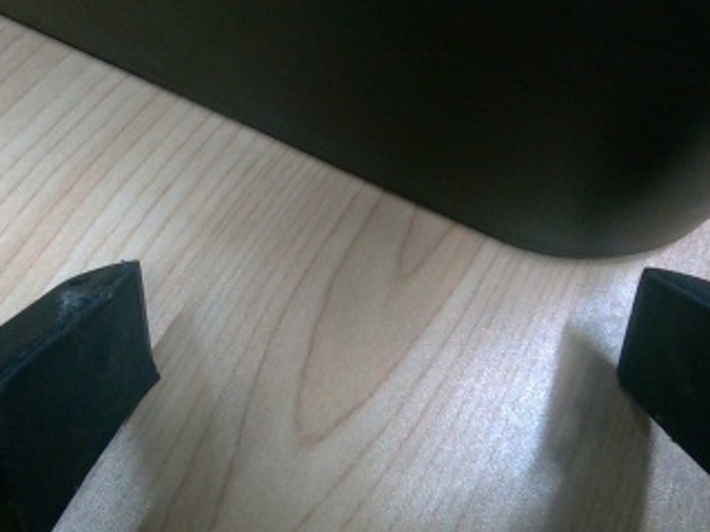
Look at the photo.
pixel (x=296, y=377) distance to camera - 9.4 cm
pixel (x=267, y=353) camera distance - 9.6 cm
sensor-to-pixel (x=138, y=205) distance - 10.9 cm
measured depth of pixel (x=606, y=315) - 10.2 cm
